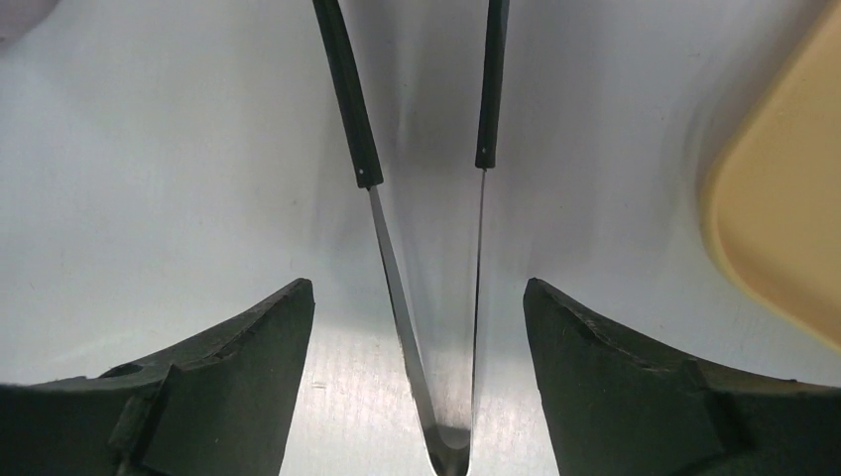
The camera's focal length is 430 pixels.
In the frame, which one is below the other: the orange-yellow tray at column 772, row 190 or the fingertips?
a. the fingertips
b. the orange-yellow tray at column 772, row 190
a. the fingertips

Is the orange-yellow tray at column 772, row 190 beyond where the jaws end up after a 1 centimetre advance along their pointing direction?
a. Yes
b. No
a. Yes

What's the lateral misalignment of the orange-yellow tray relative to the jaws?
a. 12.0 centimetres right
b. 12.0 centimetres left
a. 12.0 centimetres right

